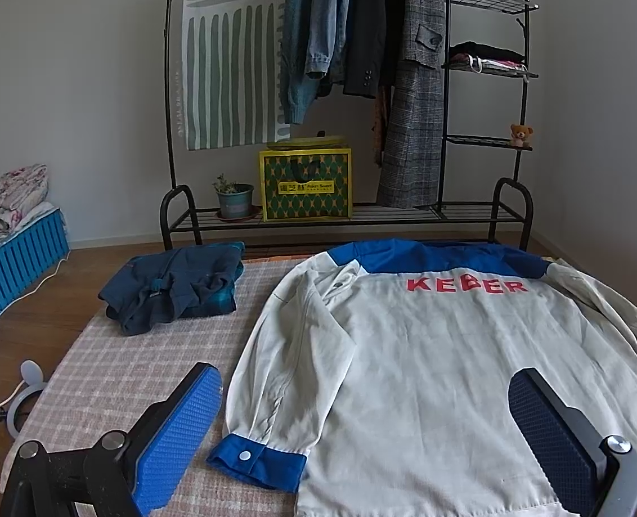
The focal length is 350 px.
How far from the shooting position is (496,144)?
3.888 ft

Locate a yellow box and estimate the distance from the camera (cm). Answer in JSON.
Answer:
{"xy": [305, 185], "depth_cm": 123.1}

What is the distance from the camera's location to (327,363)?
442 millimetres

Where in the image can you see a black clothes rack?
(448,27)

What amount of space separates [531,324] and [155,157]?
5.927ft

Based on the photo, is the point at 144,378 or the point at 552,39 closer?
the point at 144,378

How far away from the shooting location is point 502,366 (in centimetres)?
44.0

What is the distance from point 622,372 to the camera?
0.380 meters

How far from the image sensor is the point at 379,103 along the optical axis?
3.589 feet

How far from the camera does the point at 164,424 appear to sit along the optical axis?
0.080m

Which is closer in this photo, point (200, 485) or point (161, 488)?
point (161, 488)

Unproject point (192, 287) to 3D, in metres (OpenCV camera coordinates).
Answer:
(-0.238, 0.053, 0.625)

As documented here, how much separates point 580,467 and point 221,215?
4.608 ft

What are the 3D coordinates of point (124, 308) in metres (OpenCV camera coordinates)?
(-0.395, 0.095, 0.619)

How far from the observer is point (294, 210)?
127.4cm

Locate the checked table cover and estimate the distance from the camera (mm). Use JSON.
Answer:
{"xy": [125, 376], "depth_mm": 499}

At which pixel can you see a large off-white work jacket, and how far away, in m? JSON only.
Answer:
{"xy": [417, 393], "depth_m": 0.415}

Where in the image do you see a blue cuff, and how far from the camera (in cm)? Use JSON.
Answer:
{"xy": [254, 461], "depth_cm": 34.1}

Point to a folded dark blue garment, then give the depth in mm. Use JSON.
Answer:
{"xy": [175, 286], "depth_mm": 608}

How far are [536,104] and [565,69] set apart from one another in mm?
277

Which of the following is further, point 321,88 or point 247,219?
point 247,219

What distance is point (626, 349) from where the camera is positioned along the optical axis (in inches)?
16.81

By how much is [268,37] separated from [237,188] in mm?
608
